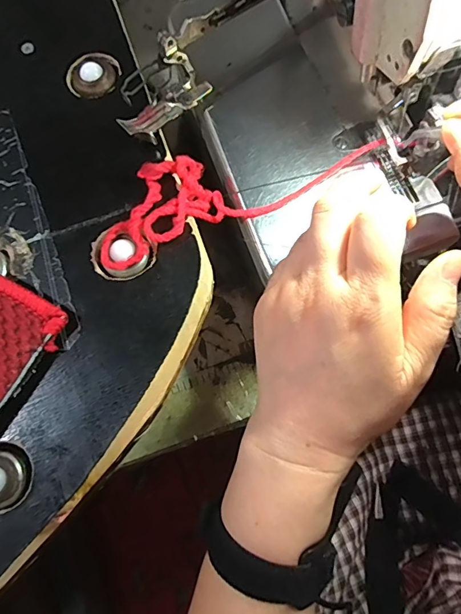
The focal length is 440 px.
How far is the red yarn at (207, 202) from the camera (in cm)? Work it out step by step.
Edges: (98, 255), (382, 140)
Actual size ≈ 17.5 cm
Size in the image = sqrt((382 - 98)^2 + (255 - 140)^2) = 306 px
Depth = focal length * actual size / size in the image = 440 * 17.5 / 306 = 25.2 cm
